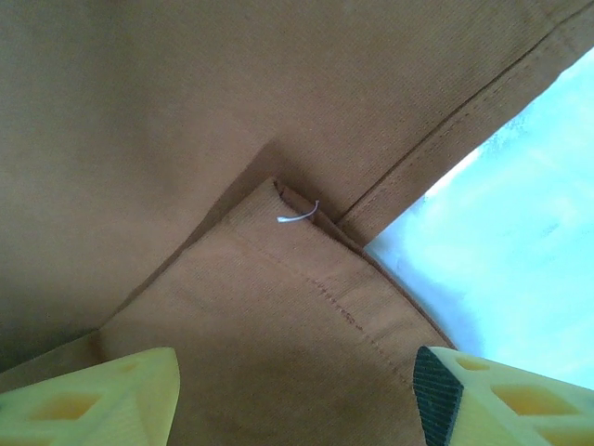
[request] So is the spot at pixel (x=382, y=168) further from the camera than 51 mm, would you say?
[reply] yep
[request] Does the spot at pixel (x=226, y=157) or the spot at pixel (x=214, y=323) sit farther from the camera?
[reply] the spot at pixel (x=214, y=323)
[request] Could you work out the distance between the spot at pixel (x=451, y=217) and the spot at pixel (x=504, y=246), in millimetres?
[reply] 22 mm
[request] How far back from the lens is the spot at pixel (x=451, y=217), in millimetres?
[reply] 112 mm
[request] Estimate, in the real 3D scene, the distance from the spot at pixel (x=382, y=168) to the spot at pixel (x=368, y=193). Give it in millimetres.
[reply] 9 mm
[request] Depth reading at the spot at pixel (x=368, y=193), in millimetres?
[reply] 108 mm
